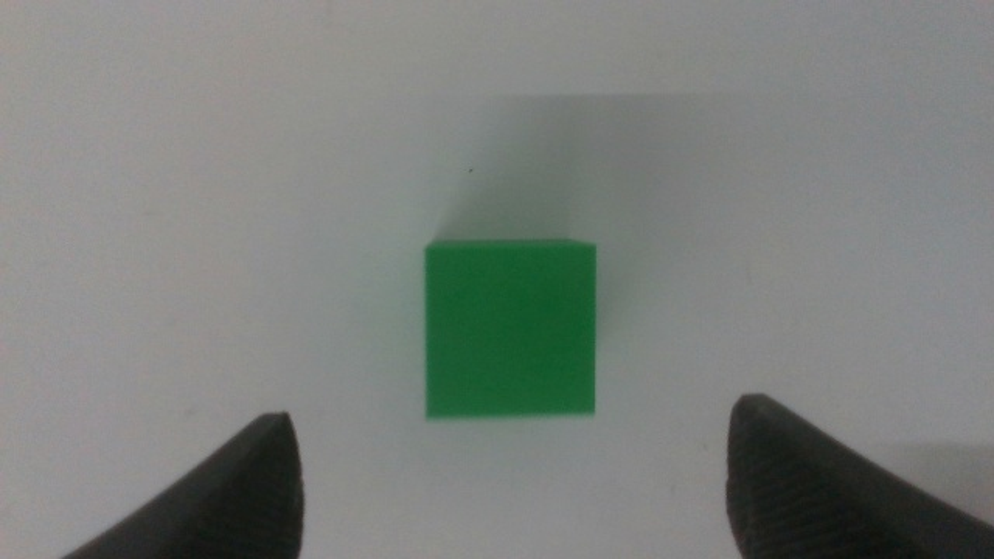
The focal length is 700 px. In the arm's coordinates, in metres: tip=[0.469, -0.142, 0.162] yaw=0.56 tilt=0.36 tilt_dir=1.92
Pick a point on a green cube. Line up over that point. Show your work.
Green cube: pixel (510, 329)
Spot straight below the gripper: (496, 380)
Offset right in the picture ≈ 0.005 m
Offset up in the picture ≈ 0.013 m
Picture right, in the arm's axes = (cos(yaw), sin(yaw)) = (cos(0.56), sin(0.56)) = (0.847, 0.531)
Picture up, in the arm's axes = (-sin(yaw), cos(yaw)) = (-0.531, 0.847)
Move = offset right × picture right + offset up × picture up = 0.005 × (0.847, 0.531) + 0.013 × (-0.531, 0.847) = (-0.003, 0.014) m
Goal = tip + move = (0.469, -0.142) + (-0.003, 0.014) = (0.466, -0.128) m
Length of the move = √((-0.003)² + 0.014²) = 0.014 m
Lined up before the move (within 0.02 m)? 0.014 < 0.02, so yes
